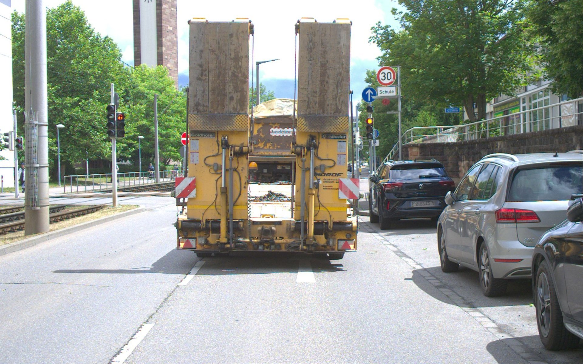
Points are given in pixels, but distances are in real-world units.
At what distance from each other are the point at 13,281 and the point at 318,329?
5.31 metres

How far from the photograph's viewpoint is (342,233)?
14.3 m

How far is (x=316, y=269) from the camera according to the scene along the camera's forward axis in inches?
589

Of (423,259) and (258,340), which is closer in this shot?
(258,340)

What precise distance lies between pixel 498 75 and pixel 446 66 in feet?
6.12

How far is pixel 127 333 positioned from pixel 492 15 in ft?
90.7

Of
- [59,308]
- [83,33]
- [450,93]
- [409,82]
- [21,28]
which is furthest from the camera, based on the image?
[83,33]

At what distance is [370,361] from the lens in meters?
8.23

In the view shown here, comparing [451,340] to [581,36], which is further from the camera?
[581,36]

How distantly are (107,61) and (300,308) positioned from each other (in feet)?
219

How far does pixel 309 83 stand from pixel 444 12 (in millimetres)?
20098

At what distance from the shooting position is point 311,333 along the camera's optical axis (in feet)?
31.2

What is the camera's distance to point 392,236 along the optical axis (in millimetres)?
21759

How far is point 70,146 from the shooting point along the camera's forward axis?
7380 centimetres

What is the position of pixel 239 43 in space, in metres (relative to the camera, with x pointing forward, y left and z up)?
(14.23, 0.68, 1.83)

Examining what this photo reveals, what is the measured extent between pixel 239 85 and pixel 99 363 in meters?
6.84

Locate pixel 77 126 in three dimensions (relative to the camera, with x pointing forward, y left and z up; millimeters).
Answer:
(76908, 15676, 3790)

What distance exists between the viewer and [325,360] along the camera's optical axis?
8180 mm

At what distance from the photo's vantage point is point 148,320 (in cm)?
1017

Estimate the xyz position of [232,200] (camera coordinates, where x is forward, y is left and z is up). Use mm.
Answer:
(14239, 781, -295)

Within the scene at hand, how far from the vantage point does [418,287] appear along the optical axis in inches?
505

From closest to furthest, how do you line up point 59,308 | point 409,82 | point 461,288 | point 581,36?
point 59,308 < point 461,288 < point 581,36 < point 409,82

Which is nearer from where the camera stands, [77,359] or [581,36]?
[77,359]
